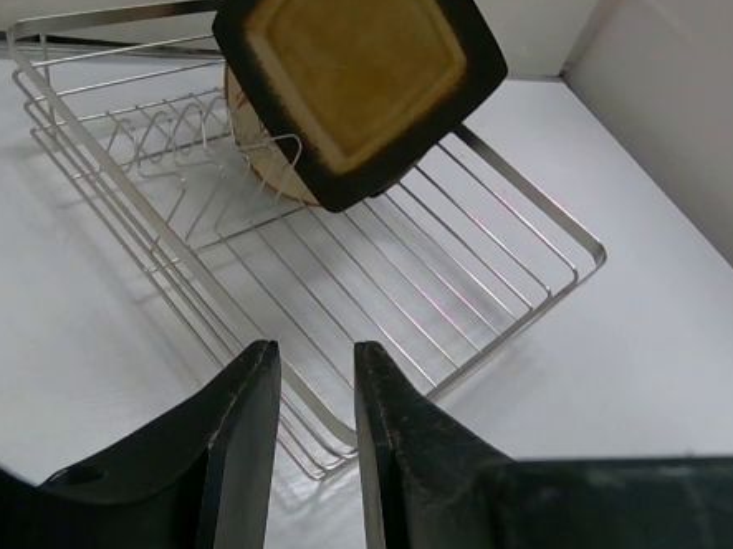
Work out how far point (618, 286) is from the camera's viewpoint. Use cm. 69.5 cm or so.
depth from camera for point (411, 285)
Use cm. Its depth is about 58.5 cm.
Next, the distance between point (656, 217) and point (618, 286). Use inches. The distance is about 7.1 in.
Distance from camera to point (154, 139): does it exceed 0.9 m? no
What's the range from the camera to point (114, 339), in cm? About 44.4 cm from the camera.
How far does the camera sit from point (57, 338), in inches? 16.9 in or so.
